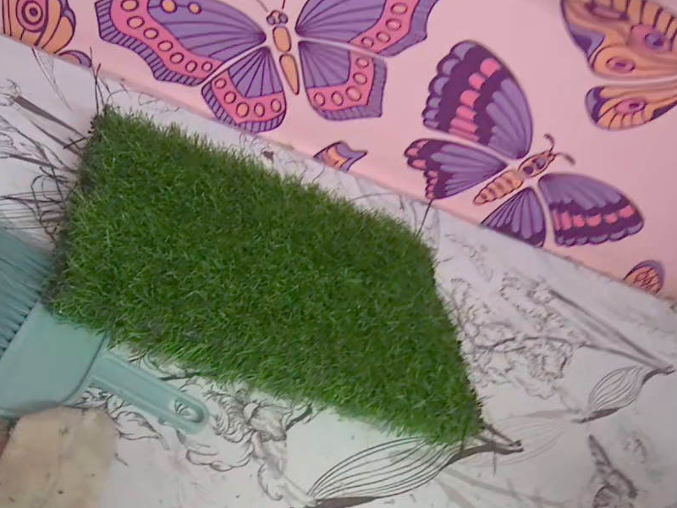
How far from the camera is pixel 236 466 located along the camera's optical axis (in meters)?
0.35

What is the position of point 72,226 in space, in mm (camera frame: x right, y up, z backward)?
(-175, 17, -349)

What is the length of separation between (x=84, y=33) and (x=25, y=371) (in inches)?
14.12

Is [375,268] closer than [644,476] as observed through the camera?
Yes

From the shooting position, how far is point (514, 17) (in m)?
0.61

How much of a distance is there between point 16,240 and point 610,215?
0.70m

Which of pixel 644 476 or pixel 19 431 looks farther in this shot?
pixel 644 476

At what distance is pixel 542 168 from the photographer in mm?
739

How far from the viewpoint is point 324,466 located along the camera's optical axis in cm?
39.3

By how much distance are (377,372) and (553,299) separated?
353mm

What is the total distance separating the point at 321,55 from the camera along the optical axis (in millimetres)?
595

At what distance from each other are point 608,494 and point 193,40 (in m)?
0.55

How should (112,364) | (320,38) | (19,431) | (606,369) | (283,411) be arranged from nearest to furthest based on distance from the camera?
(19,431), (112,364), (283,411), (320,38), (606,369)

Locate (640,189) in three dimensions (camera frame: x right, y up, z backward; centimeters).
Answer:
(34.3, 6.6, -78.4)

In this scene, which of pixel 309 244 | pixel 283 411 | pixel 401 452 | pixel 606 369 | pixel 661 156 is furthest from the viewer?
pixel 661 156

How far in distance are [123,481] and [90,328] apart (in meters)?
0.09

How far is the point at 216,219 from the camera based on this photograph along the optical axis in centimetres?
42.8

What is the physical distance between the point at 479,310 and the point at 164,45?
402 millimetres

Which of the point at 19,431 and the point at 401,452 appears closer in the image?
the point at 19,431

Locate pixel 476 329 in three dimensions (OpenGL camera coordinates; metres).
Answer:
(0.127, -0.073, -0.599)

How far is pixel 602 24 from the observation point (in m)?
0.64

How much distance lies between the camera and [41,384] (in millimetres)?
304

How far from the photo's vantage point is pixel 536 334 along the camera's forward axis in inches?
25.67
